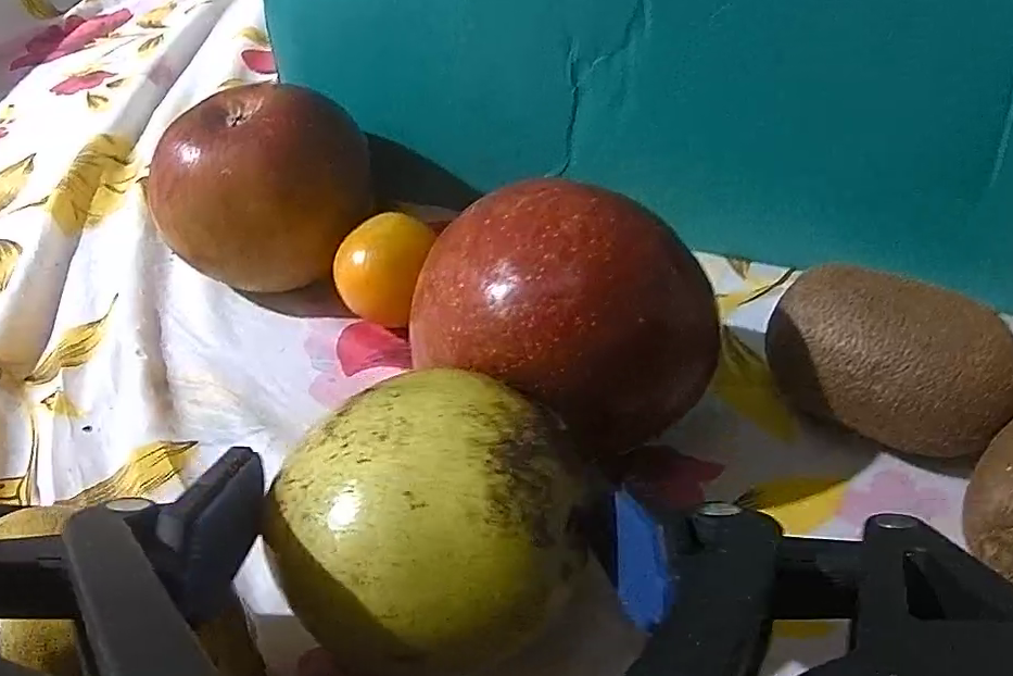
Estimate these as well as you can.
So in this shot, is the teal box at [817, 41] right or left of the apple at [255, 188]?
right
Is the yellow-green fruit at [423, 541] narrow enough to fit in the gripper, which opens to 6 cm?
yes
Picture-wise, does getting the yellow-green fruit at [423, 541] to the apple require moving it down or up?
up
